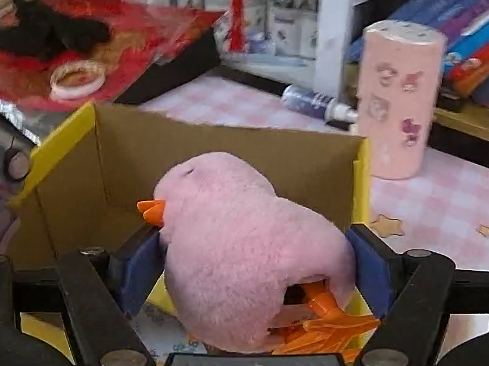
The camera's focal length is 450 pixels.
Query: To bring the pink plush chick to the pink cylinder, is the motion to the right or to the left in the image?
Result: Right.
Query: Is the pink cylinder less than 18 cm wide from edge to edge?
Result: Yes.
Query: Horizontally in the photo, is the path from the small spray bottle to the pink plush chick to the right or to the left?
Result: Left.
Query: Does moving the small spray bottle to where the pink plush chick is mean moving it farther from the camera or closer to the camera?
Result: Closer.
Query: If the robot picked up the pink cylinder and carried it to the pink plush chick, would that object end up farther from the camera or closer to it than where it started?
Result: Closer.
Query: Assuming the pink plush chick stays put, should the pink cylinder be carried down or up in the picture to reach it?
Result: Down.
Query: To land on the small spray bottle, should the pink plush chick move up or down on screen?
Result: Up.
